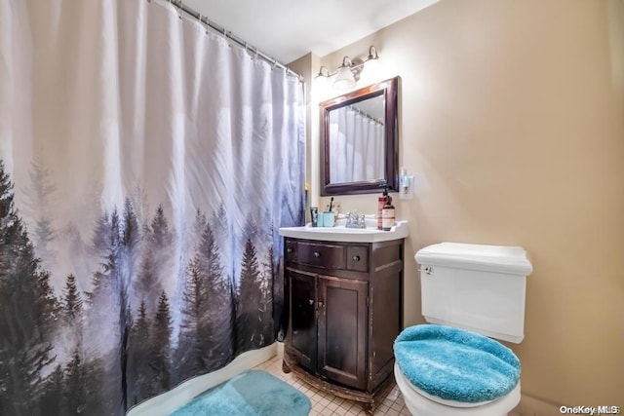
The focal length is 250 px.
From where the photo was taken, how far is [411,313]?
1481 mm

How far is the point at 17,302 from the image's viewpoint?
0.85 metres

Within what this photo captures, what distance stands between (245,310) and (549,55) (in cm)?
199

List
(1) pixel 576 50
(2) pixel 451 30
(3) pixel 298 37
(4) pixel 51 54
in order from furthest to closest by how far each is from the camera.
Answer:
1. (3) pixel 298 37
2. (2) pixel 451 30
3. (1) pixel 576 50
4. (4) pixel 51 54

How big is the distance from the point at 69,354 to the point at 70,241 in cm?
42

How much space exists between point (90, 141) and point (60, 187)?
197mm

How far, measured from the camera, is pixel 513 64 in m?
1.21

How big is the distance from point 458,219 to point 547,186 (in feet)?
1.25

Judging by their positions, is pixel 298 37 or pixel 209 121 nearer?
pixel 209 121

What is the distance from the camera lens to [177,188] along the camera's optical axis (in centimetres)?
122

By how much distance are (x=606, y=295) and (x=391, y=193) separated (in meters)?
1.00

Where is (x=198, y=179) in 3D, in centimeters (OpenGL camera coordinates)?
(-59, 15, -133)

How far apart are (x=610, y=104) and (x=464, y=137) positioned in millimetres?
510

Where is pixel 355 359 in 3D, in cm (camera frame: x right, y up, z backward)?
(21, -75, -124)

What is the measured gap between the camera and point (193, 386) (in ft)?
4.36

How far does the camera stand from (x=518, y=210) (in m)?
1.20

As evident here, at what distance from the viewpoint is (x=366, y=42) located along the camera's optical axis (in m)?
1.73

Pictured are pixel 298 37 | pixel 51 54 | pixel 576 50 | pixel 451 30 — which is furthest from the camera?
pixel 298 37

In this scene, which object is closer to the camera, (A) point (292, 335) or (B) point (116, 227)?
(B) point (116, 227)

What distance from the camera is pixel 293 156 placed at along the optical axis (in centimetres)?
183

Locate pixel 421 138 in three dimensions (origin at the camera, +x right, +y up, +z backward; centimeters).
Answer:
(64, 40, -148)

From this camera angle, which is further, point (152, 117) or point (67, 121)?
point (152, 117)

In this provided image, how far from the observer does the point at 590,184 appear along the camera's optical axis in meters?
1.05
